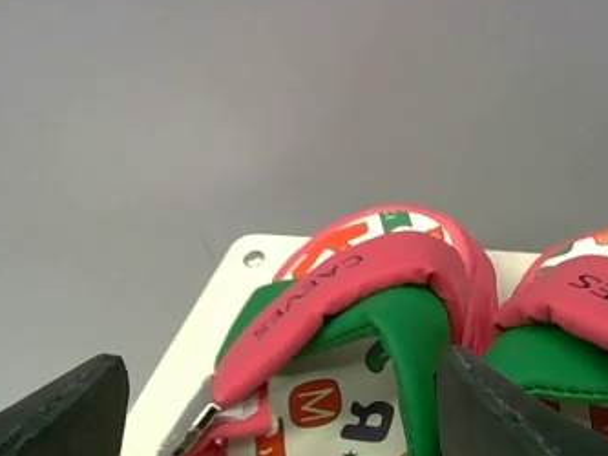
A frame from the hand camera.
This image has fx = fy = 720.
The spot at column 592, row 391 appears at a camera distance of 18 centimetres.
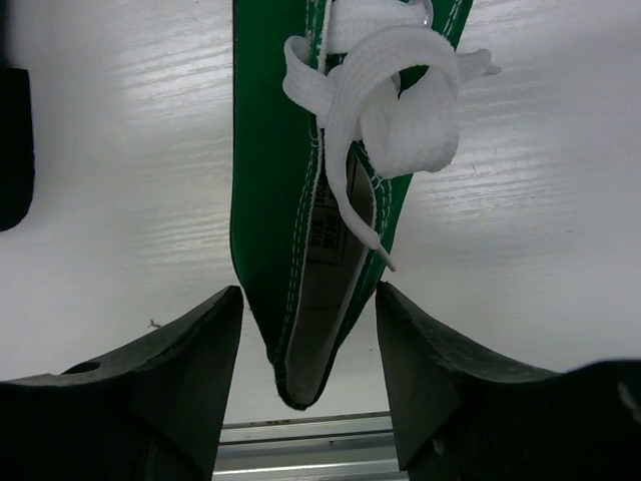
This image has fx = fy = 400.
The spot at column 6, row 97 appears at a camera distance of 16 centimetres.
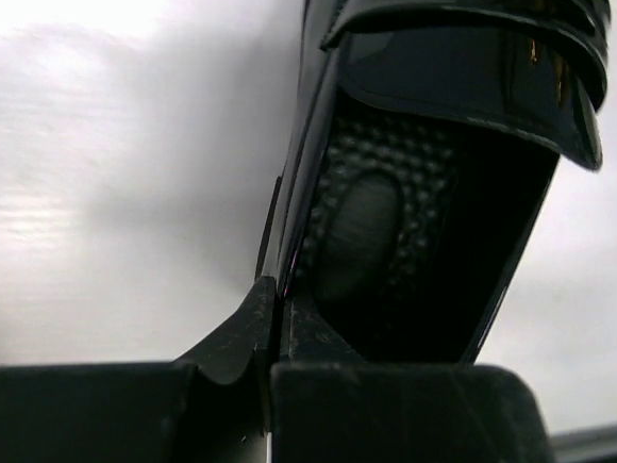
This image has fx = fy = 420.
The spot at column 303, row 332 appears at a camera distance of 9 centimetres.
